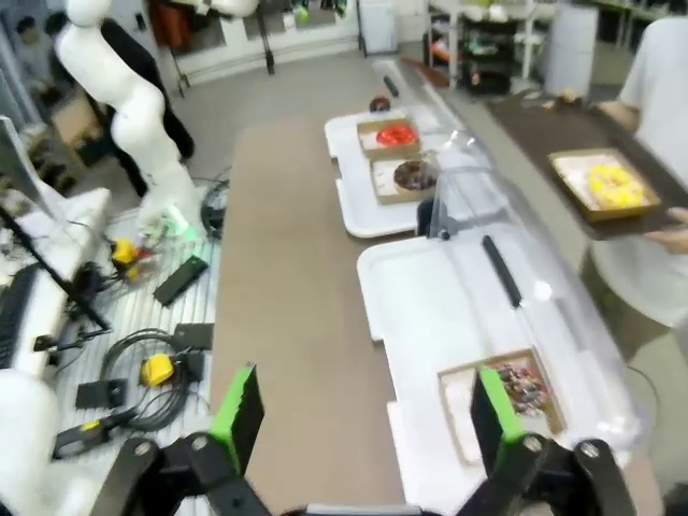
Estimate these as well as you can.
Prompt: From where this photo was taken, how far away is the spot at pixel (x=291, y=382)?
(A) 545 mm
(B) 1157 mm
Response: (A) 545 mm

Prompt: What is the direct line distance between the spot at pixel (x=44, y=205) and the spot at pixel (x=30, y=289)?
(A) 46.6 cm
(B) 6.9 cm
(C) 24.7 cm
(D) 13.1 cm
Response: (C) 24.7 cm

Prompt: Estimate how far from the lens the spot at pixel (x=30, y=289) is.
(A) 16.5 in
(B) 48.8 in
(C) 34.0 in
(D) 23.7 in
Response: (C) 34.0 in

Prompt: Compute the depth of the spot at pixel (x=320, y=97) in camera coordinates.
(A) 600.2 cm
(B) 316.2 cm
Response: (B) 316.2 cm

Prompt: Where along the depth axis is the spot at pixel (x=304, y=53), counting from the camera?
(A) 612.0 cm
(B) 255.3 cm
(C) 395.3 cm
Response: (C) 395.3 cm

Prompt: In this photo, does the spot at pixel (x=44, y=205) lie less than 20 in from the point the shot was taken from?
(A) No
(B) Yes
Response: (A) No

